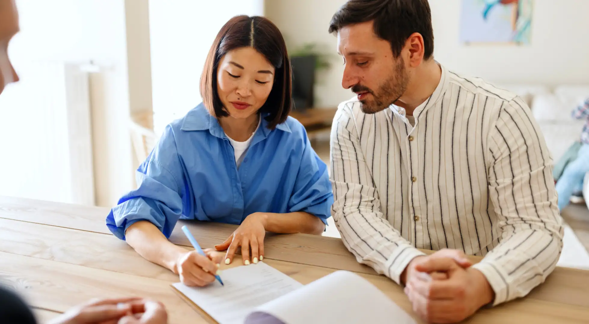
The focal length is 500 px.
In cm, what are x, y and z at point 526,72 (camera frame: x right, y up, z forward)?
(229, 88, 491)

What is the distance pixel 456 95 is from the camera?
1292mm

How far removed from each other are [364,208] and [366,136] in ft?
0.71

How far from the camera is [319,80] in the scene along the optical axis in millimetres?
5785

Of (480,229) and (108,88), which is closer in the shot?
(480,229)

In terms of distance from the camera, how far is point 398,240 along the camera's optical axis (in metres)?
1.13

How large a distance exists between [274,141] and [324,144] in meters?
4.27

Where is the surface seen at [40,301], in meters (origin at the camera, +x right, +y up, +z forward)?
(-0.48, -0.27, 0.95)

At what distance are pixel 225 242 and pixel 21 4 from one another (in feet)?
7.75

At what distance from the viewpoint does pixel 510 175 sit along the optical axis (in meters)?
1.18

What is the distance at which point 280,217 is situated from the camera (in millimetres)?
1341

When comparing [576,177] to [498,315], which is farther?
[576,177]

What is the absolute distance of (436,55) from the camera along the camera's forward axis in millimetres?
5125

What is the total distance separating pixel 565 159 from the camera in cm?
393

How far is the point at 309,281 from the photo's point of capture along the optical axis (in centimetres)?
103

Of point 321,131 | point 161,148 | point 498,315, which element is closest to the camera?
point 498,315

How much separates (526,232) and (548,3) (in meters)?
4.44

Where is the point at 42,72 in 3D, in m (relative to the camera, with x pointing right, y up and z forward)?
(-1.46, 0.52, 2.88)

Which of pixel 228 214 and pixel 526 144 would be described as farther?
pixel 228 214

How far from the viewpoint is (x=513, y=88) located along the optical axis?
4680 millimetres

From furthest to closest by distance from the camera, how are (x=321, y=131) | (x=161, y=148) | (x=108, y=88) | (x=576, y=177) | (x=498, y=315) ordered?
(x=321, y=131)
(x=576, y=177)
(x=108, y=88)
(x=161, y=148)
(x=498, y=315)

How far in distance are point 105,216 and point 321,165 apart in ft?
2.21

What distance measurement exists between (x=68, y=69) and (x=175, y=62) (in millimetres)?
994
